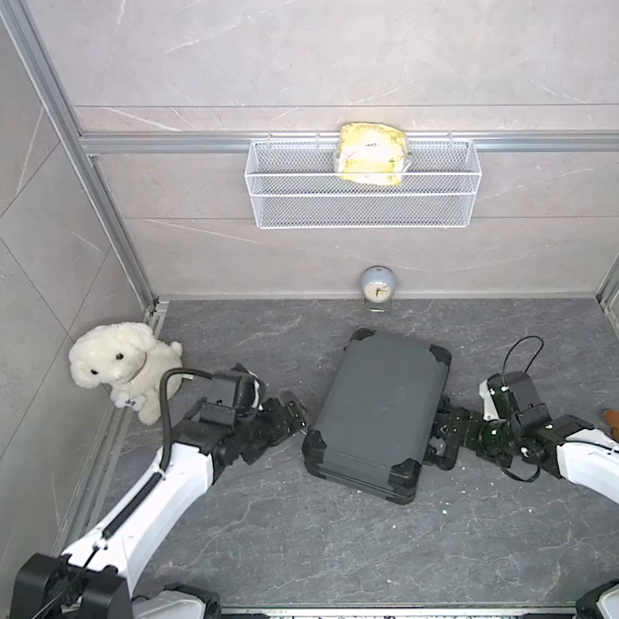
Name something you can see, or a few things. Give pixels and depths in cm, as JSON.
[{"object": "yellow cloth bundle", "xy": [370, 152], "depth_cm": 87.1}, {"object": "white wire mesh basket", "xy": [287, 183], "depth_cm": 91.8}]
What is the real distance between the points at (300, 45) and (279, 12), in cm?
5.7
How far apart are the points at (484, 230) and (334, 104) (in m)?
0.445
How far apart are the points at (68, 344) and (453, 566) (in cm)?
81.7
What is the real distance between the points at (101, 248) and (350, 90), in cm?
63.7
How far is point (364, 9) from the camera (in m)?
0.775
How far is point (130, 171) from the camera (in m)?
0.999
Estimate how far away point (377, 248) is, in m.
1.155
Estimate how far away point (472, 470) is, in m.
0.934
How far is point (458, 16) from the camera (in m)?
0.783
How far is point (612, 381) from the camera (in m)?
1.074
